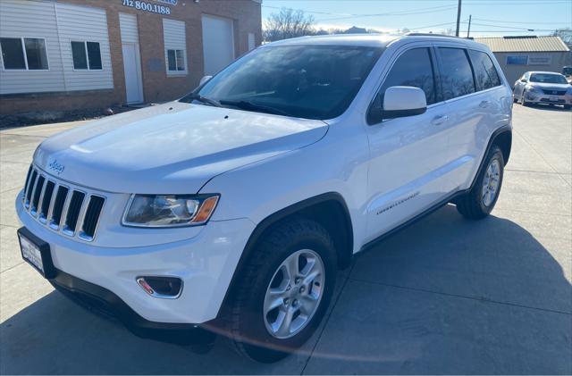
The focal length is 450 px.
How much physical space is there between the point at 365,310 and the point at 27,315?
94.8 inches

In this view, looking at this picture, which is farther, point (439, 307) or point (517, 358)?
point (439, 307)

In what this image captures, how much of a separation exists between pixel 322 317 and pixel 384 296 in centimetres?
74

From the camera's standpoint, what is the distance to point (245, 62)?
408 cm

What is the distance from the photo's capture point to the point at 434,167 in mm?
3826

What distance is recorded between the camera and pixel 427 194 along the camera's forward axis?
381cm

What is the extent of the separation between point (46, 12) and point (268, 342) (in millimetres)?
17750

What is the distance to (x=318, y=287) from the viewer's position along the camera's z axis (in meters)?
2.87

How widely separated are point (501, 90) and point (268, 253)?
4.00 m

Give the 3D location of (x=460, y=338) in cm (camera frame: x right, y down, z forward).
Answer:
(115, 99, 297)

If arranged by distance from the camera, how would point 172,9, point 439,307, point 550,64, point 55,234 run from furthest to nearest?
point 550,64, point 172,9, point 439,307, point 55,234

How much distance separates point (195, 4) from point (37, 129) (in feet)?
44.4

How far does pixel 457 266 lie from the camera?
4.00 m

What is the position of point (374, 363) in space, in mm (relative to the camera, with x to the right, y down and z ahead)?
(531, 1062, 2721)

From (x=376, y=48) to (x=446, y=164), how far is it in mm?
1298

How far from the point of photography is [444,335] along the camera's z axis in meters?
3.00

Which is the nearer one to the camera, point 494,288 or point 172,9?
point 494,288

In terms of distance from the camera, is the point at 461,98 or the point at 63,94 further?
the point at 63,94

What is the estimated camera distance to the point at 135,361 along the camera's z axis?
2.73 m

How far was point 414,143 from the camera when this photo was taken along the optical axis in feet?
11.3

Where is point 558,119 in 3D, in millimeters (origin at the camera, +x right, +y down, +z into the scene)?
(9894, -2502, 16406)

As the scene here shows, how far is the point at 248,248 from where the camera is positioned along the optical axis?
224 centimetres

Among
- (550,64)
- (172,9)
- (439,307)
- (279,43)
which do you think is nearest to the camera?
(439,307)
